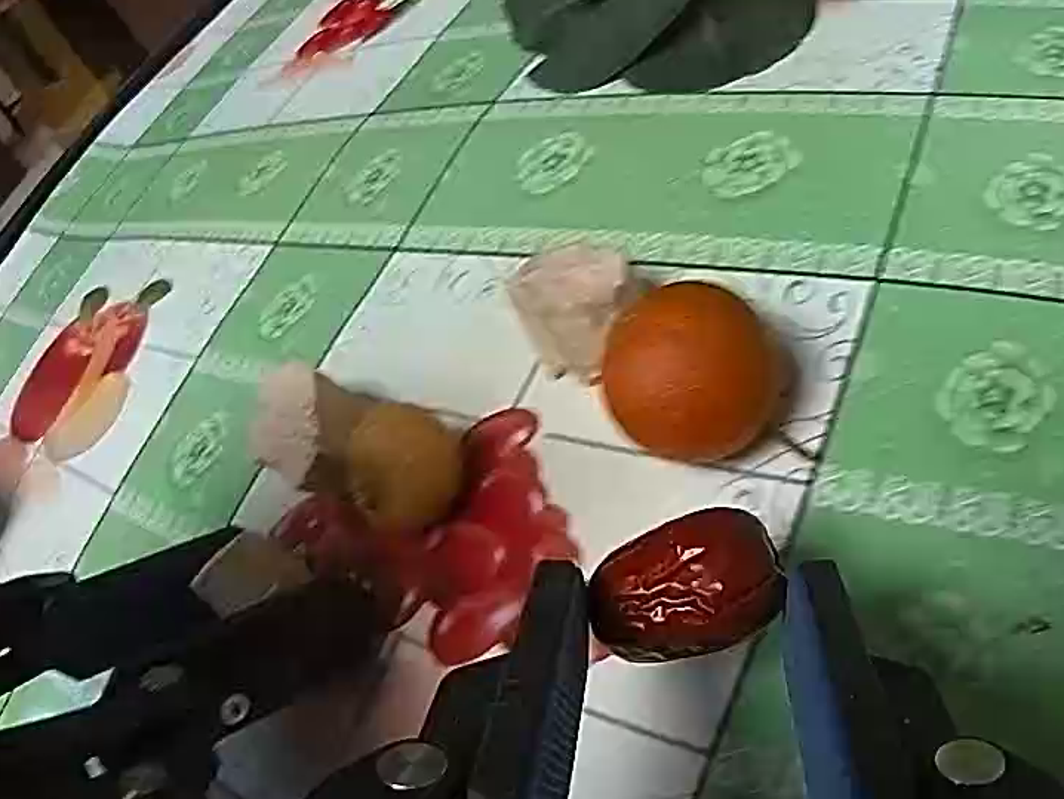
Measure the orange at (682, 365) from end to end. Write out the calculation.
Actual size ~ 3.1 cm
Endpoints: (627, 310), (755, 438)
Size in the image = sqrt((755 - 627)**2 + (438 - 310)**2) = 181 px
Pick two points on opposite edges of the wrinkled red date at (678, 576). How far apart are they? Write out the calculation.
Actual size ~ 1.8 cm
Endpoints: (662, 526), (704, 652)
Size in the image = sqrt((704 - 662)**2 + (652 - 526)**2) = 133 px
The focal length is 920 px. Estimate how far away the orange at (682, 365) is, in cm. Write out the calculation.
Depth = focal length * actual size / size in the image = 920 * 3.1 / 181 = 15.8 cm
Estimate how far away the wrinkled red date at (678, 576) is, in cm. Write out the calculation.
Depth = focal length * actual size / size in the image = 920 * 1.8 / 133 = 12.5 cm
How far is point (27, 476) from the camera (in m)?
0.258
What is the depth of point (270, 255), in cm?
27.5
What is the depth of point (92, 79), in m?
1.778
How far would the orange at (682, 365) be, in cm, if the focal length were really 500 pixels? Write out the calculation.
Depth = focal length * actual size / size in the image = 500 * 3.1 / 181 = 8.6 cm
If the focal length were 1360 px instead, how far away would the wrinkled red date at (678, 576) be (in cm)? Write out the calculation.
Depth = focal length * actual size / size in the image = 1360 * 1.8 / 133 = 18.4 cm
